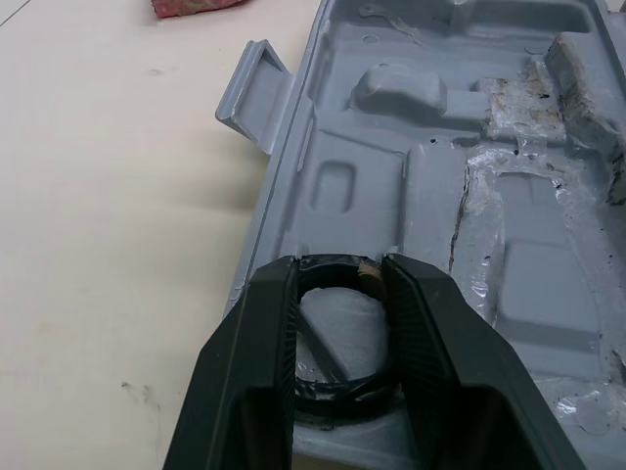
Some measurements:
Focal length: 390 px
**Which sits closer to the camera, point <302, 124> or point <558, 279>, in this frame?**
Point <558, 279>.

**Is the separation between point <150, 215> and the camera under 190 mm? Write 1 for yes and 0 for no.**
1

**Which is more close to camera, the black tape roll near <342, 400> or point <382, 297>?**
The black tape roll near <342, 400>.

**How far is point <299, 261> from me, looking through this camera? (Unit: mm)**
107 mm.

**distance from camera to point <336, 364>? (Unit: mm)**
96 mm.

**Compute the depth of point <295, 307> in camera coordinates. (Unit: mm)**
92 mm.

